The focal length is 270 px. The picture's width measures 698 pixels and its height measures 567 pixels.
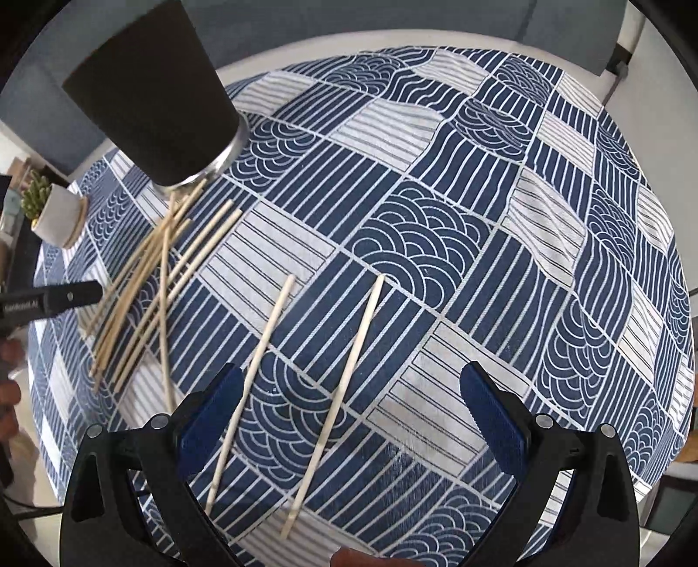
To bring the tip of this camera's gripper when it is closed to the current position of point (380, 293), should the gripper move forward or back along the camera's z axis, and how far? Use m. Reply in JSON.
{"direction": "forward", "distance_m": 0.029}

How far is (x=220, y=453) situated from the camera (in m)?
0.140

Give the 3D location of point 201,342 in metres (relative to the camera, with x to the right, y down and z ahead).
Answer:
(-0.099, 0.035, 0.161)

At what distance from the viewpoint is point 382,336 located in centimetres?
15.1

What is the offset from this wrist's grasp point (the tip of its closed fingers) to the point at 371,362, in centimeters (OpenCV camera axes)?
(1.3, 0.4, 1.9)

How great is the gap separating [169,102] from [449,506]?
32.4 centimetres

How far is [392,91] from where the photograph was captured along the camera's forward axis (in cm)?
20.4

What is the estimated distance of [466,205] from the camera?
6.58 inches

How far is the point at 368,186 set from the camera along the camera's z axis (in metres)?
0.178

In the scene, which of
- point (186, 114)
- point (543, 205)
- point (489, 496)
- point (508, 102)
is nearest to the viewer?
point (489, 496)

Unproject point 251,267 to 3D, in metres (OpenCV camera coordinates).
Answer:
(-0.064, -0.015, 0.171)

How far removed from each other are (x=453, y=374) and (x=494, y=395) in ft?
0.199

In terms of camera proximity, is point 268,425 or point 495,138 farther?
point 495,138

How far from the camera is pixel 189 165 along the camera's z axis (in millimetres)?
177

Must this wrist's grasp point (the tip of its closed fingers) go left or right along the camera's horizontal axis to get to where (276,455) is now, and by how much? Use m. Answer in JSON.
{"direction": "left", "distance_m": 0.045}

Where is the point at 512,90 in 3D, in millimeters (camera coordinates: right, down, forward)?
(186, -226, 197)

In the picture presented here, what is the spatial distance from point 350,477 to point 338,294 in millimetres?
112

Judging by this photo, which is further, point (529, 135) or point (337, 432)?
point (529, 135)

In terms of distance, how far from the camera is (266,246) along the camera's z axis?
0.173 metres

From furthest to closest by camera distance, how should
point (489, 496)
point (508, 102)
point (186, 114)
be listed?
point (508, 102) → point (186, 114) → point (489, 496)

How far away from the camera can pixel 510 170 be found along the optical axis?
0.558 feet

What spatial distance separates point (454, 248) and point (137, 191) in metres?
0.313

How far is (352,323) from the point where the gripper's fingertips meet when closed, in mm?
31

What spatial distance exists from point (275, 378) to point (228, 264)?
3.32 inches

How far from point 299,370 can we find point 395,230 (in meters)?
0.105

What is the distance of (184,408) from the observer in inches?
2.88

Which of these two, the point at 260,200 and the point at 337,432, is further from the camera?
the point at 260,200
